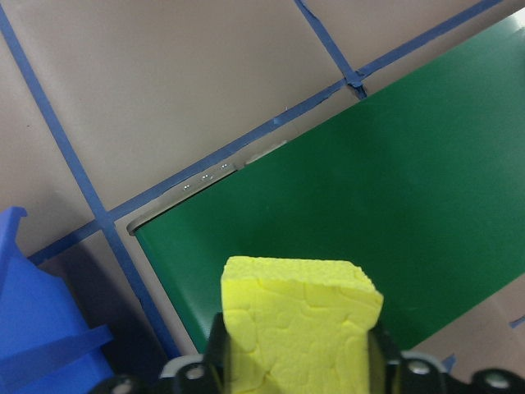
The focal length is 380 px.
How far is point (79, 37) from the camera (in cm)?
34.1
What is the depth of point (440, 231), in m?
0.24
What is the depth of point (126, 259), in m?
0.30
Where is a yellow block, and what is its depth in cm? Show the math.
Location: (299, 316)
Endpoints: (225, 325), (373, 325)
Apparent span = 373 - 225 = 148 px
Physical span ≈ 5.2 cm
Depth = focal length × physical span / apparent span = 380 × 5.2 / 148 = 13.4 cm
